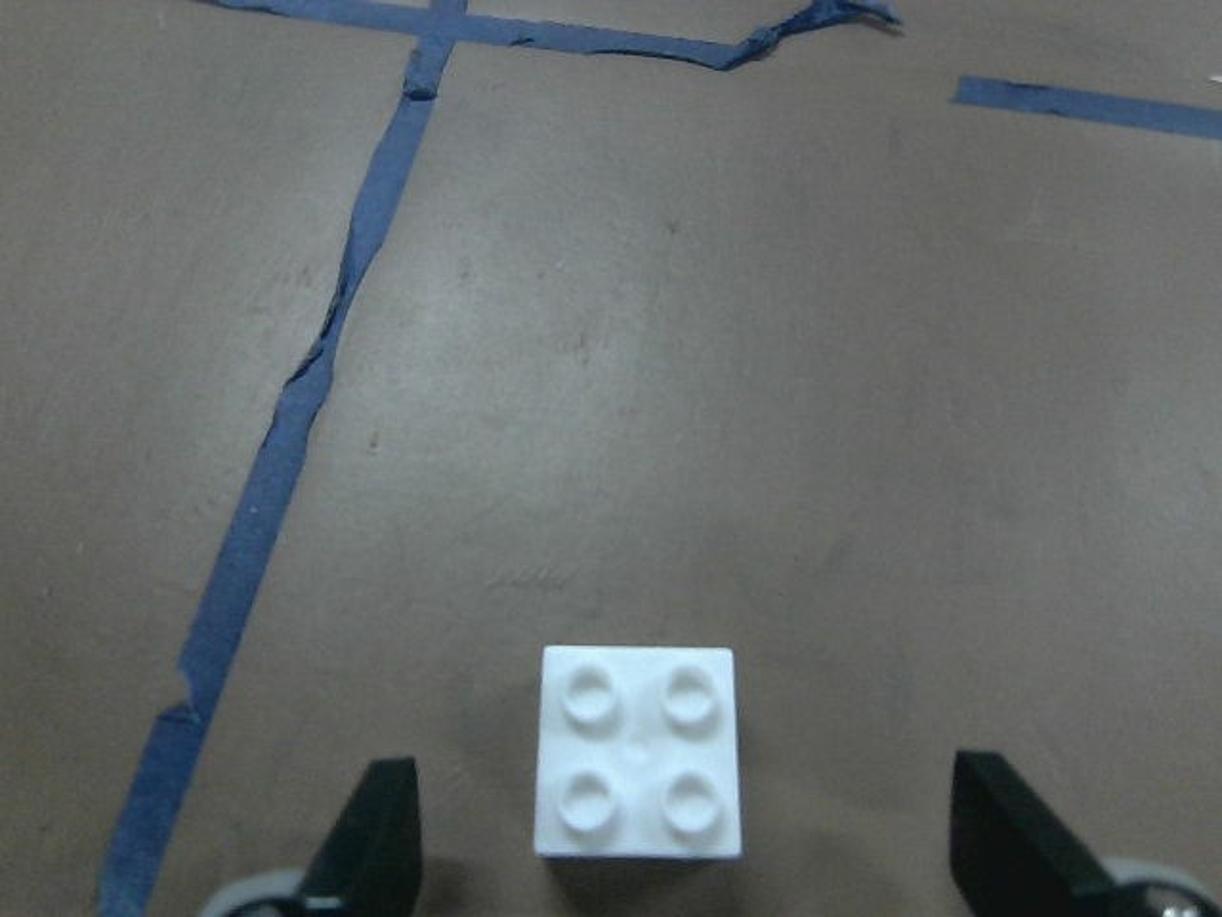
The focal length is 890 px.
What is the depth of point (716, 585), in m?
0.17
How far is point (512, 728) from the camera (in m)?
0.16
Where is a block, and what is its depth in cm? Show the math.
Position in the image: (638, 730)
Edge pixels: (637, 856), (640, 647)
Size in pixels = sqrt((640 - 637)^2 + (856 - 647)^2) = 209 px
Real size: about 3.1 cm
Distance from the camera = focal length * real size / size in pixels = 890 * 3.1 / 209 = 13.2 cm
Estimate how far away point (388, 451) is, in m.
0.18
